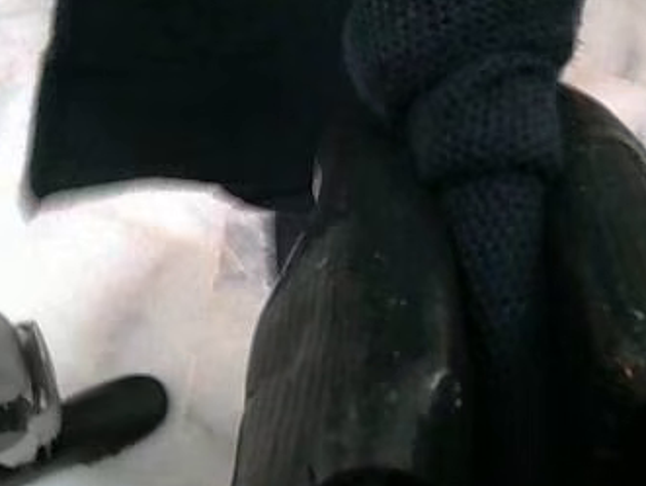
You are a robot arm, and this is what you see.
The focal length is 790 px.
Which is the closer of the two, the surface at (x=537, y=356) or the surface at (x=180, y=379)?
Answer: The surface at (x=537, y=356)
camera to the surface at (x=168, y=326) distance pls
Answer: Around 0.852 m
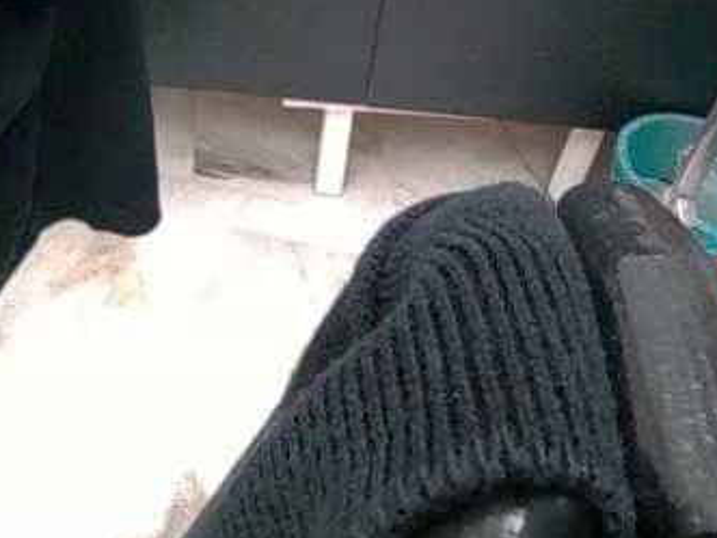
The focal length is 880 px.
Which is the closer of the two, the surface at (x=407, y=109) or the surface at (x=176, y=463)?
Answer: The surface at (x=176, y=463)
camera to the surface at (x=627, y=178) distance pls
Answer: Around 0.981 m
